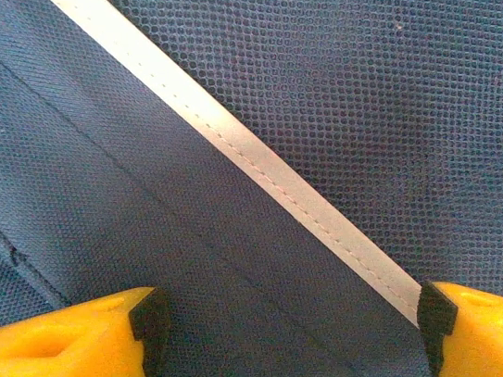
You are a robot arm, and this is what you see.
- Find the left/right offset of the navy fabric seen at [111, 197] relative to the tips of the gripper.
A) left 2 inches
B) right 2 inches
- A
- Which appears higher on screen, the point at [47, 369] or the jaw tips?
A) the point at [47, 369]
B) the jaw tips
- B
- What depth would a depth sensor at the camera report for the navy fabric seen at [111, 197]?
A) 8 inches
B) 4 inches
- B
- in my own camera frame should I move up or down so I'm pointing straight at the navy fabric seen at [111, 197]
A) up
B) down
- A
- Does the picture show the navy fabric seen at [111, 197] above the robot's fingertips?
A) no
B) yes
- B
